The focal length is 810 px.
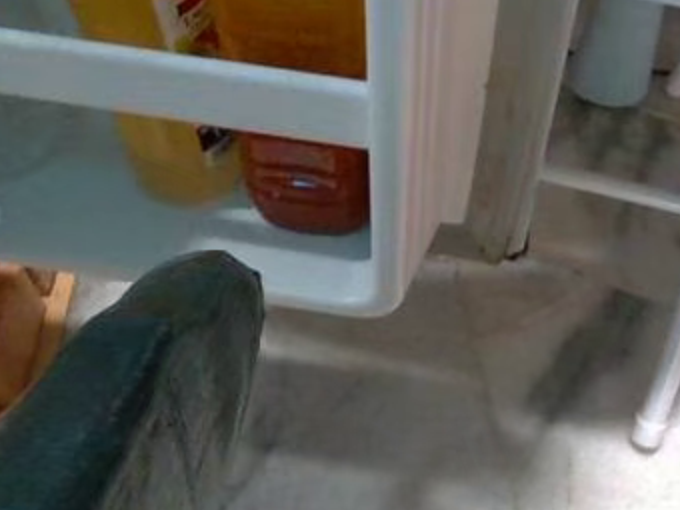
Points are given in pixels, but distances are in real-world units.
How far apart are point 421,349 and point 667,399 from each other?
8.46 inches

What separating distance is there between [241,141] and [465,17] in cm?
10.6

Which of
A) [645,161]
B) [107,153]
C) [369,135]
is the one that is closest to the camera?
[369,135]

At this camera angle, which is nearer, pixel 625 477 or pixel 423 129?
pixel 423 129

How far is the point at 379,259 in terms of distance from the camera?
31.7 cm

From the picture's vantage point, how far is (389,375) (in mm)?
704

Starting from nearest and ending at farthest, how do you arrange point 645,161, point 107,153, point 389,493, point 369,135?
point 369,135, point 107,153, point 389,493, point 645,161

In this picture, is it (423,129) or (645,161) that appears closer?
(423,129)

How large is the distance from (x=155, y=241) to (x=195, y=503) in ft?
0.994

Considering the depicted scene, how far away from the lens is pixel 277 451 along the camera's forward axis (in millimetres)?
667

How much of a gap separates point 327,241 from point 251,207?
0.133 ft

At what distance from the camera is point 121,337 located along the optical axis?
73 millimetres

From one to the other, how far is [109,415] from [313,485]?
1.996 ft

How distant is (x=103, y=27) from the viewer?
1.002 feet

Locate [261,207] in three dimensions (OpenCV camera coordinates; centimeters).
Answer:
(-3.3, -2.1, 35.9)

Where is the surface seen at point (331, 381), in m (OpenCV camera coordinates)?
(-0.006, 0.108, 0.702)

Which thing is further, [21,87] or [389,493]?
[389,493]

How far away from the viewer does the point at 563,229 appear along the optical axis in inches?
30.63

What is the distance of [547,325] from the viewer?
0.727 m

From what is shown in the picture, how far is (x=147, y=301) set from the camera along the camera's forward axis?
8.0cm

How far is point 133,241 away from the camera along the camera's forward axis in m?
0.375

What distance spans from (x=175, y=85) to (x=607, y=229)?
1.918 ft

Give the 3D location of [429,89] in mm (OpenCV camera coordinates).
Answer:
(30, -55, 266)
